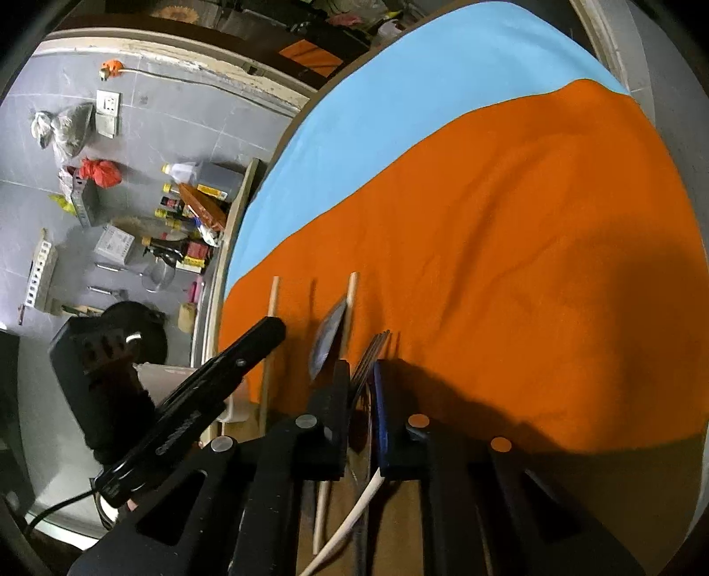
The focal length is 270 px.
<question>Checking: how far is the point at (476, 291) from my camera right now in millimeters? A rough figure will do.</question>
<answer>Approx. 94 millimetres</answer>
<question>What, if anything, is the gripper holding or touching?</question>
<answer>A metal fork</answer>
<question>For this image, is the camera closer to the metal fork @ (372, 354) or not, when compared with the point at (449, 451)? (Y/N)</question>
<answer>N</answer>
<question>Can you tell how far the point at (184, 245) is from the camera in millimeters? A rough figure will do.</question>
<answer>Approx. 773 millimetres</answer>
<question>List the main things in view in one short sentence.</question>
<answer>There is an orange and light blue cloth, a fork, a spoon, light-coloured sticks like chopsticks, a black gripper, and a grey tiled area with bottles, bags and a socket plate.</answer>
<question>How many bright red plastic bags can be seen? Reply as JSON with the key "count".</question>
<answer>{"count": 1}</answer>
